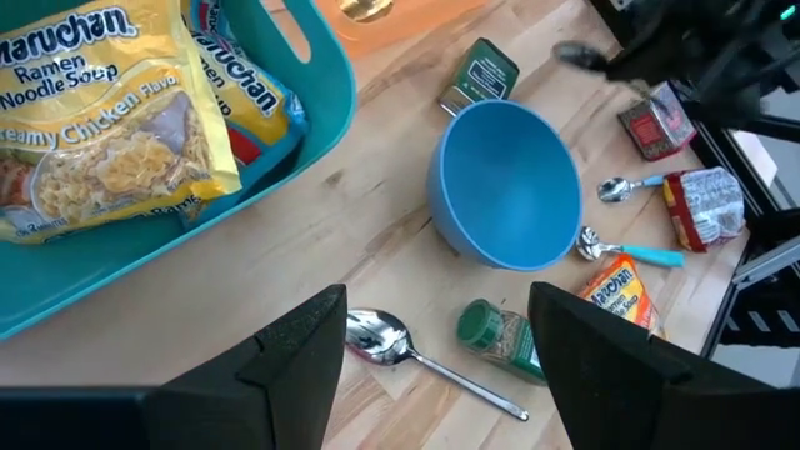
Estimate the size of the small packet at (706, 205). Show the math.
Real span ≈ 9.9 cm
Edges: (696, 171), (719, 244)
Span in pixels = √((719 - 696)² + (244 - 171)²) = 77 px
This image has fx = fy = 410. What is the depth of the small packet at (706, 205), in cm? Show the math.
Depth = focal length · real span / span in pixels = 410 · 9.9 / 77 = 52.7 cm
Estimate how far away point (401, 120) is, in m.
0.389
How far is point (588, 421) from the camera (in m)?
0.079
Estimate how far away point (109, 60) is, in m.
0.216
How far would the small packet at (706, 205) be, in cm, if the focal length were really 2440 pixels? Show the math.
Depth = focal length · real span / span in pixels = 2440 · 9.9 / 77 = 313.7 cm
